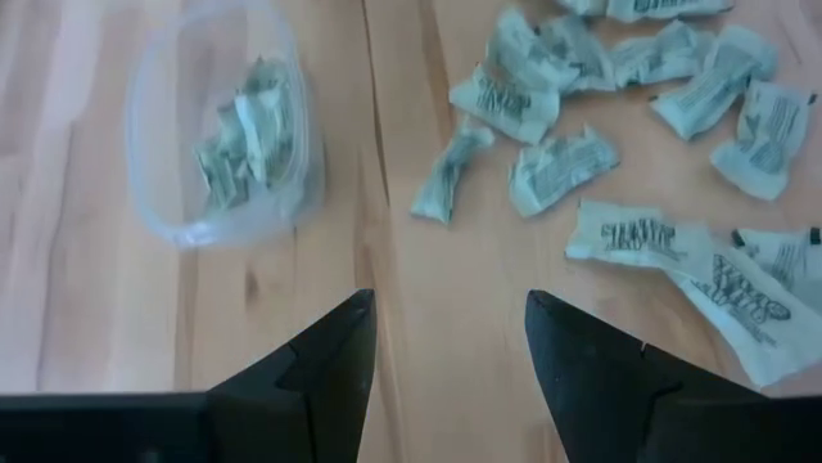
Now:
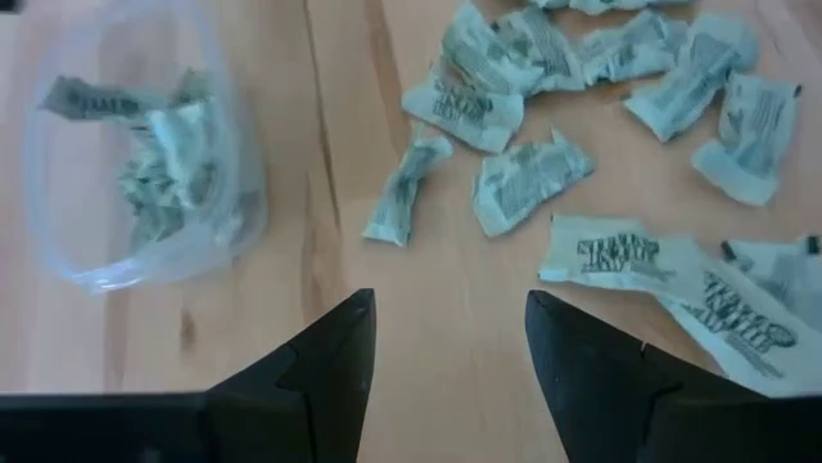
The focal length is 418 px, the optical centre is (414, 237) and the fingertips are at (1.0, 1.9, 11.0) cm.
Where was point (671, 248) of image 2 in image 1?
[685, 233]
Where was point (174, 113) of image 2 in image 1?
[255, 98]
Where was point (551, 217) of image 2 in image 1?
[579, 203]
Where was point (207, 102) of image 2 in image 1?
[284, 89]
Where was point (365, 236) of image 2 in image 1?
[412, 211]
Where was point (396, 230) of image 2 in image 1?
[440, 208]
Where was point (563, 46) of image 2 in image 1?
[598, 51]
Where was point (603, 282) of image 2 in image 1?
[622, 259]
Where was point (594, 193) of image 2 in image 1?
[619, 183]
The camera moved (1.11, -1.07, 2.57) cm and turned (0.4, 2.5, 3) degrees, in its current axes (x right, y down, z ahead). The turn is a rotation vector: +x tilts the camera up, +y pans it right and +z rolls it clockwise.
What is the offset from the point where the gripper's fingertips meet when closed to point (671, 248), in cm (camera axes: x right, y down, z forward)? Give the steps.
Match in image 1: (685, 233)
Lens distortion: small
Without the rotation = (685, 233) rotated by (-0.4, -2.5, -3) degrees = (659, 223)
Parallax in y = 223 - 248 = -25 px
Pixels from centre = 223 - 237 = -14 px
Depth = (focal length · move down - pixels from centre · move ahead) / parallax = (418 · (-1.07) - (-14) · 2.57) / (-25) = (-447.26 - (-35.98)) / (-25) = -411.28 / (-25) = 16.5 cm
Right of the camera = (x - centre x) · depth / focal length = (671 - 414) · 16.5 / 418 = 10.1 cm
Down from the camera = (y - centre y) · depth / focal length = (248 - 237) · 16.5 / 418 = 0.4 cm
From the fingertips = (right, down, depth) - fingertips = (10.1, 0.4, 16.5) - (1.0, 1.9, 11.0) = (9.1, -1.5, 5.5) cm
Between the fingers? no
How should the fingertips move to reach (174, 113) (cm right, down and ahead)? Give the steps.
Match in image 1: (255, 98)
Lens distortion: small
Without the rotation = (255, 98) rotated by (-0.4, -2.5, -3) degrees = (227, 108)
Parallax in x = 227 - 174 = 53 px
Pixels from centre = 227 - 414 = -187 px
Depth = (focal length · move right - pixels from centre · move ahead) / parallax = (418 · 1.11 - (-187) · 2.57) / 53 = (463.98 - (-480.59)) / 53 = 944.57 / 53 = 17.8 cm
Right of the camera ≈ -10.4 cm
Down from the camera ≈ -5.3 cm
From the fingertips = (right, down, depth) - fingertips = (-10.4, -5.3, 17.8) - (1.0, 1.9, 11.0) = (-11.4, -7.2, 6.8) cm
Between the fingers? no
